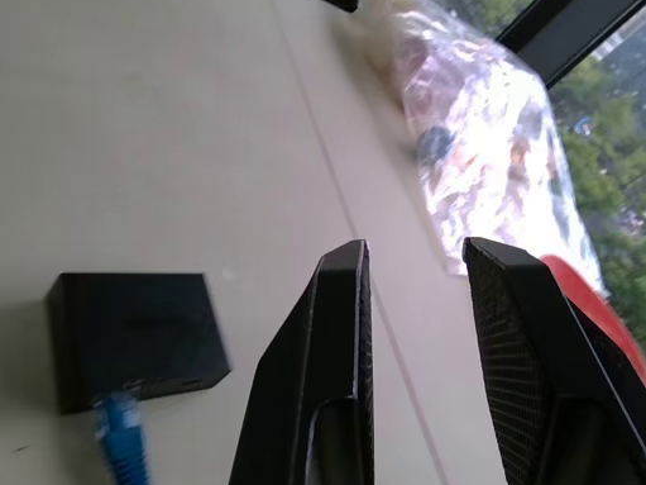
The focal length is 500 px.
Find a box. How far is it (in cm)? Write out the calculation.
Position in the image: (134, 334)
Endpoints: (123, 272), (146, 399)
Apparent span = √((146 - 123)² + (399 - 272)²) = 129 px
Real span ≈ 4.5 cm
Depth = focal length · real span / apparent span = 500 · 4.5 / 129 = 17.4 cm
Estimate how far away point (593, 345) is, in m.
0.067
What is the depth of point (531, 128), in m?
0.533
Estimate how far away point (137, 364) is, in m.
0.162
